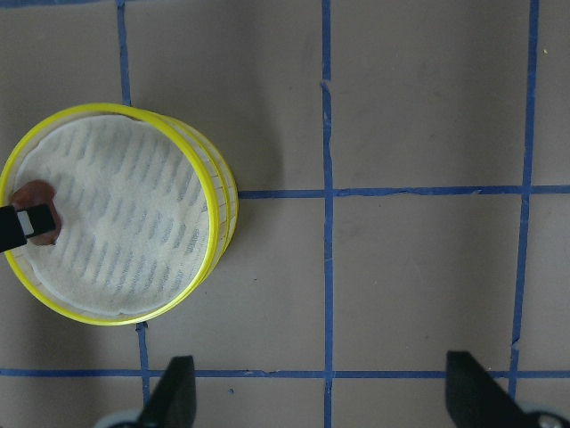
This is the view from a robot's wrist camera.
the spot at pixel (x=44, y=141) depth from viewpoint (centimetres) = 40.1
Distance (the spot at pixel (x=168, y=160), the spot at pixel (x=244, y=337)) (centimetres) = 25.0
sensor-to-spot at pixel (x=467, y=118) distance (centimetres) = 48.1
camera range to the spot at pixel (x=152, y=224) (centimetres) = 42.5
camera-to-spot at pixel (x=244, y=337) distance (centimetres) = 53.2
